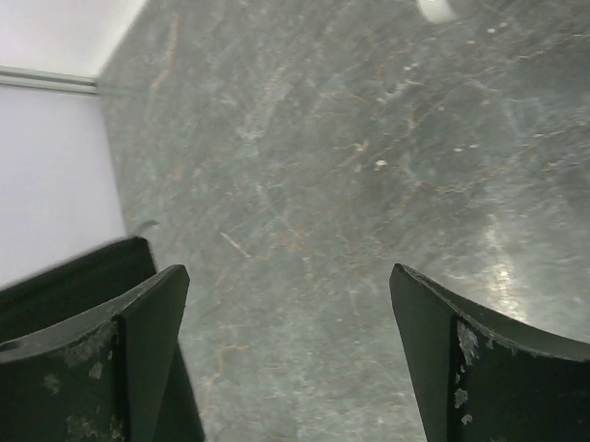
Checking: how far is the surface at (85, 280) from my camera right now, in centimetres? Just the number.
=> 21
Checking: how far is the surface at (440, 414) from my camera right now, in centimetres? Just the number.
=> 10
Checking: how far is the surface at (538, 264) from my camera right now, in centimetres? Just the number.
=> 24
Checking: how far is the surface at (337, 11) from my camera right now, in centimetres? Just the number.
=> 33
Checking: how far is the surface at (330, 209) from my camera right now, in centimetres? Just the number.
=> 36
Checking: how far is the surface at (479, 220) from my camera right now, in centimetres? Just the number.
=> 26
